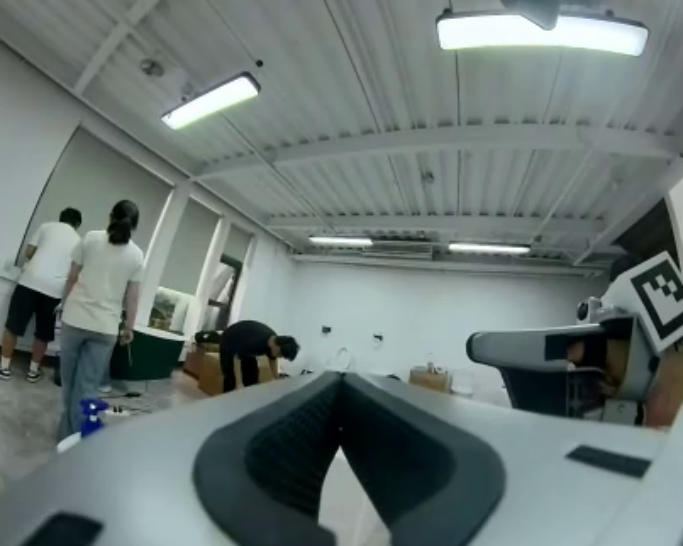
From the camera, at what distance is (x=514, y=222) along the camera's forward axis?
304.0 centimetres

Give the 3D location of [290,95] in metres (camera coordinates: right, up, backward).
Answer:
(-0.443, 1.540, -1.912)

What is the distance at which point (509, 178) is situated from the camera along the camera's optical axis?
2395mm

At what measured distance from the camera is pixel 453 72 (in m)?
1.43

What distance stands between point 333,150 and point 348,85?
0.69m

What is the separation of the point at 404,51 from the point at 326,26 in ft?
1.82

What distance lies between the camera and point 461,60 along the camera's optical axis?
4.347ft

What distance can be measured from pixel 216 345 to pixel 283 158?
2.49 metres

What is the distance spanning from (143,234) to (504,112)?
4253mm

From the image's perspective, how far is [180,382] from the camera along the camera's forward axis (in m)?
2.76

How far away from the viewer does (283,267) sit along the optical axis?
5.12m

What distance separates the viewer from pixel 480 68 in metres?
1.34

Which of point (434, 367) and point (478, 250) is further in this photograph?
point (434, 367)

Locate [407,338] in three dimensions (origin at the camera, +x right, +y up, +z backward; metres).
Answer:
(1.110, -1.108, -4.211)

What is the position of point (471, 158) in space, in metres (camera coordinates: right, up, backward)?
(1.314, 1.131, -2.257)

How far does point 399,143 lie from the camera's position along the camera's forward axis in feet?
6.83

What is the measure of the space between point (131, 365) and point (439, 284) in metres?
4.42

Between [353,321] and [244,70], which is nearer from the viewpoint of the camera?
[244,70]

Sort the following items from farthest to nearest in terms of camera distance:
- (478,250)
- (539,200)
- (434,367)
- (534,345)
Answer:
(434,367)
(478,250)
(539,200)
(534,345)

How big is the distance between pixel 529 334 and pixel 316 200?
12.508ft

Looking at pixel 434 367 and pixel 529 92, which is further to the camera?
pixel 434 367

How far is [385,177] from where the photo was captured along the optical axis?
2.88 meters

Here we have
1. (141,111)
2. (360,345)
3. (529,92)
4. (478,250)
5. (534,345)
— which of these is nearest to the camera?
(534,345)
